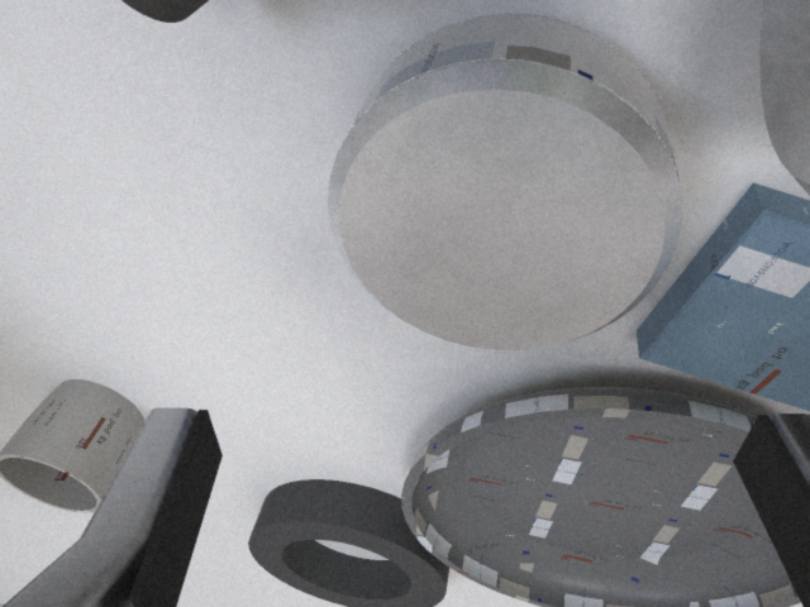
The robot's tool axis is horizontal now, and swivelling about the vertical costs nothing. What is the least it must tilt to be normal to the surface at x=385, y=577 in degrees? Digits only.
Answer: 0
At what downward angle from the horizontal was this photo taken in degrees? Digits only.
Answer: 44
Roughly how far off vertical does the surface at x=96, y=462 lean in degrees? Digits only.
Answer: 1
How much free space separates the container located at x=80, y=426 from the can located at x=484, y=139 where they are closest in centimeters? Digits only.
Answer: 18.5
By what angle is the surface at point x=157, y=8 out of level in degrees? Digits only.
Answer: 45
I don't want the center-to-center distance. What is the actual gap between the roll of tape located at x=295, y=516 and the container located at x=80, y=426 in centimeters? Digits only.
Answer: 7.6
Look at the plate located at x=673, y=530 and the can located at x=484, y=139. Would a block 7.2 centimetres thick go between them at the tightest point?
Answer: no
